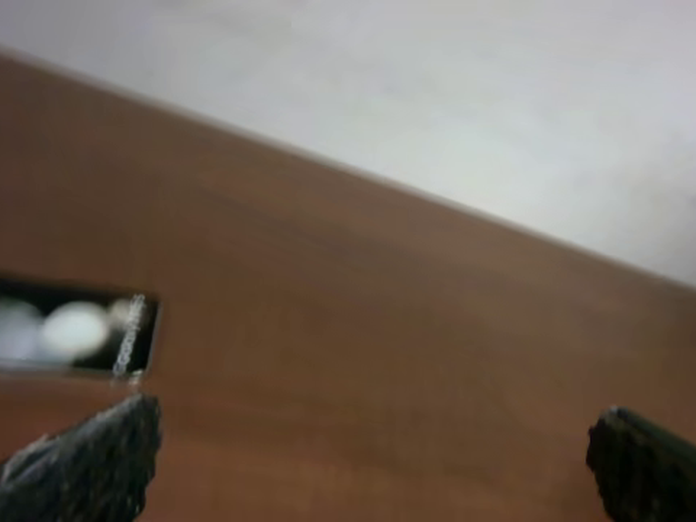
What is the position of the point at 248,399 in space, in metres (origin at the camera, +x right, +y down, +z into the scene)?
(-0.063, 0.089, 0.308)

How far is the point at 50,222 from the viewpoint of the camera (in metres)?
0.370

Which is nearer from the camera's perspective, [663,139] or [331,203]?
[331,203]

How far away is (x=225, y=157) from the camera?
54.1cm

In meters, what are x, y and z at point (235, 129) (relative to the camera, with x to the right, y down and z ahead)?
(-0.139, -0.164, 0.600)

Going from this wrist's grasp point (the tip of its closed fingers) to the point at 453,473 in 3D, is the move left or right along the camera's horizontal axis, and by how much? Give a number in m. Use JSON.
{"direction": "right", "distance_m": 0.065}

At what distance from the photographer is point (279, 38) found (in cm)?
54.6

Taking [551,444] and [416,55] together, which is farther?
[416,55]

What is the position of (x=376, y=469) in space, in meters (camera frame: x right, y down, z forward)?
(0.018, 0.133, 0.299)

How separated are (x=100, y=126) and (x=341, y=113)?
267 millimetres

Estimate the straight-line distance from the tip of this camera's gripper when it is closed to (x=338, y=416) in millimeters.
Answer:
237

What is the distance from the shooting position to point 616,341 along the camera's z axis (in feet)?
1.747

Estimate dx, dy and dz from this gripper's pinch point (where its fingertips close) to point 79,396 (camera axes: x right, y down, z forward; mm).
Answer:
(-156, 42, 178)

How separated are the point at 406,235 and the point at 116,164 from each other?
1.003 ft

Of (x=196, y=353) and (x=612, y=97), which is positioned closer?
(x=196, y=353)

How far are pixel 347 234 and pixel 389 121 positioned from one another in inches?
7.32

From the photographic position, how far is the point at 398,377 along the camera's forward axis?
368 mm

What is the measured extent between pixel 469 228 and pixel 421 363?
0.939 feet

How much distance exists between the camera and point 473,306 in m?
0.484

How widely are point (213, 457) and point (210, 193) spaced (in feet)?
0.908

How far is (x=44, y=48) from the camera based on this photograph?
0.552m

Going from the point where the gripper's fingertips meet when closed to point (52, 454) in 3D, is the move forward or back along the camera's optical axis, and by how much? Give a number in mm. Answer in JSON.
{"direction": "back", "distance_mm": 23}

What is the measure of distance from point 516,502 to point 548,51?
0.500 metres

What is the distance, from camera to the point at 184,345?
32.4cm

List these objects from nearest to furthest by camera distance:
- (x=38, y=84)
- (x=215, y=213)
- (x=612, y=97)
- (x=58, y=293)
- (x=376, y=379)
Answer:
(x=58, y=293) < (x=376, y=379) < (x=215, y=213) < (x=38, y=84) < (x=612, y=97)

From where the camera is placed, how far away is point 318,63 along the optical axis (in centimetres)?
56.1

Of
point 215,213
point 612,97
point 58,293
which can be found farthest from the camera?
point 612,97
